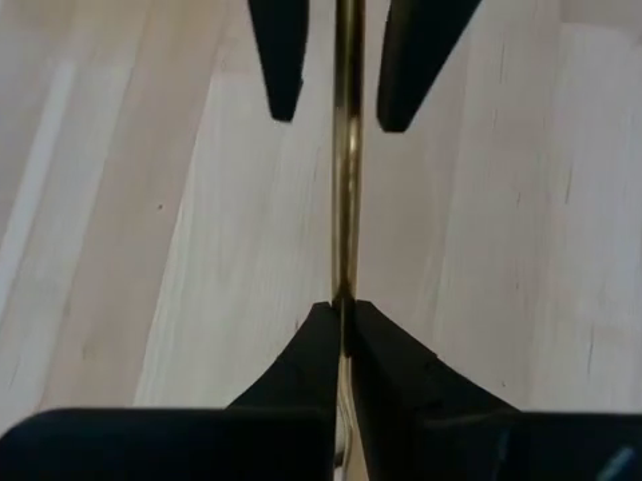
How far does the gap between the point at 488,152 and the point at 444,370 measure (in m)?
0.19

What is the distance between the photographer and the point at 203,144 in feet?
0.78

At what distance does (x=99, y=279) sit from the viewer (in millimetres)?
223

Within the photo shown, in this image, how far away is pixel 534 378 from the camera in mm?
210

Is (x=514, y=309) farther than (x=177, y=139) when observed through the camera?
No

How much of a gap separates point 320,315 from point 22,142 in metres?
0.24

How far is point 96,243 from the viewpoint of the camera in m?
0.23

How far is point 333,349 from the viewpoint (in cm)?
7.7

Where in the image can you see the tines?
[341, 297]

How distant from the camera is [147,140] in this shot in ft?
0.78

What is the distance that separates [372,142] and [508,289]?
102 millimetres

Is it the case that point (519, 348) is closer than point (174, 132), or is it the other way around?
point (519, 348)

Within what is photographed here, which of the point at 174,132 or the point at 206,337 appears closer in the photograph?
the point at 206,337

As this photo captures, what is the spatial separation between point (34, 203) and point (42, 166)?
22 mm

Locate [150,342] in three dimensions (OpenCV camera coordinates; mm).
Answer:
(-88, 52, 217)

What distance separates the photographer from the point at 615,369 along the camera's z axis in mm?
210

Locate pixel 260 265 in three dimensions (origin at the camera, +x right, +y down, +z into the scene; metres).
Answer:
(-0.032, 0.013, 0.223)

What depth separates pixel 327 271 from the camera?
0.22 m
